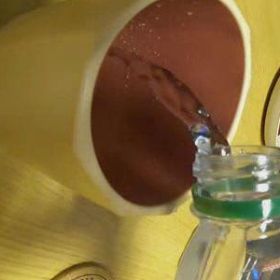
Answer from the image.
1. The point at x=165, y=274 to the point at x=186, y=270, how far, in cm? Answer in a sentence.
The estimated distance from the point at x=186, y=270 to the point at x=165, y=274 is 26.2cm.
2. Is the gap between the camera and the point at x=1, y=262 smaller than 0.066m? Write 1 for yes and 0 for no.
0
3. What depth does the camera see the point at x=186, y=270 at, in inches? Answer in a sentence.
Seen from the camera, the point at x=186, y=270 lies at a depth of 3.5in.
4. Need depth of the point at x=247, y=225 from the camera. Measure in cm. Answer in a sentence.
The depth of the point at x=247, y=225 is 8.0cm.
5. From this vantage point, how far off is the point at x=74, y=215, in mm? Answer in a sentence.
In camera coordinates, the point at x=74, y=215 has a depth of 202mm.
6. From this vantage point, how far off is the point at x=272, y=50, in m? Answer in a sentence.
The point at x=272, y=50 sits 0.409m from the camera.
